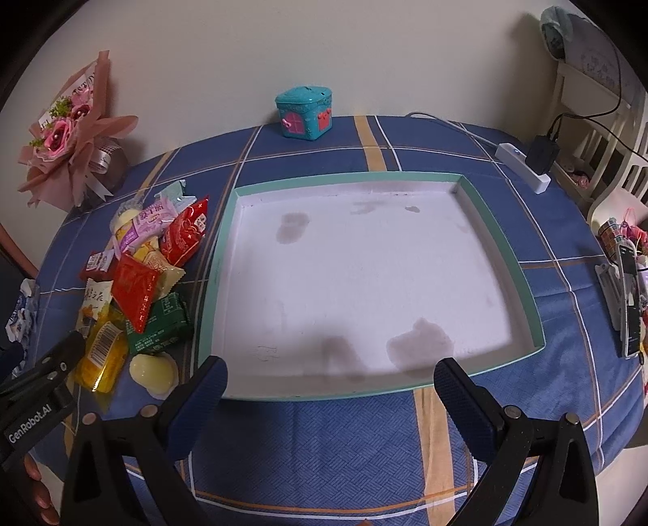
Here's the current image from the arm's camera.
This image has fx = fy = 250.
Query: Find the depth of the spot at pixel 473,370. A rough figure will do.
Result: 176 mm
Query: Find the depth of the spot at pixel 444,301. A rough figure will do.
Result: 209 mm
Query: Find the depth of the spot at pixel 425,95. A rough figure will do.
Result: 377 mm
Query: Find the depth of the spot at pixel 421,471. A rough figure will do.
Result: 139 mm
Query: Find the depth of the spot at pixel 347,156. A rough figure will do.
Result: 332 mm
